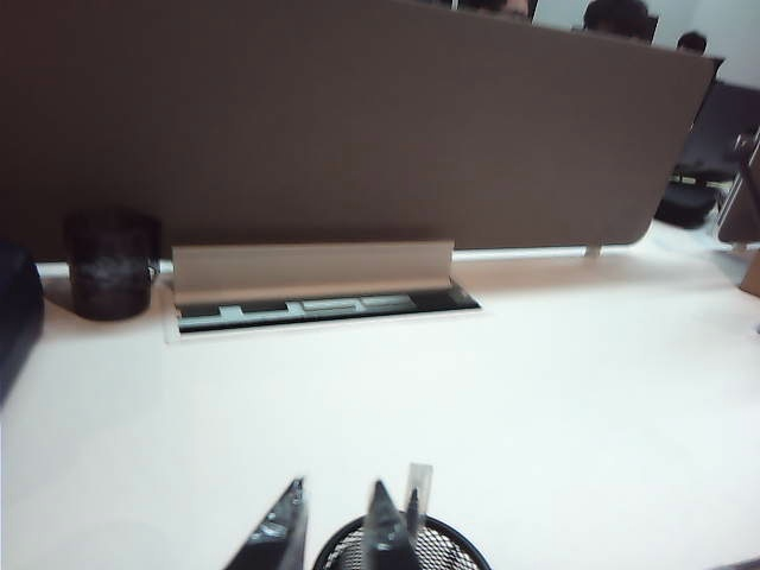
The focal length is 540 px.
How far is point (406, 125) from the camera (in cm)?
67.5
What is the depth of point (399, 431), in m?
0.482
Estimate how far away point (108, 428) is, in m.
0.432
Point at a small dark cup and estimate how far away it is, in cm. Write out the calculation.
Pixel: (111, 263)
Endpoints: (112, 208), (112, 321)
Apparent span = 321 - 208 = 113 px
Actual span ≈ 11.7 cm
Depth = focal length * actual span / apparent span = 540 * 11.7 / 113 = 55.9 cm
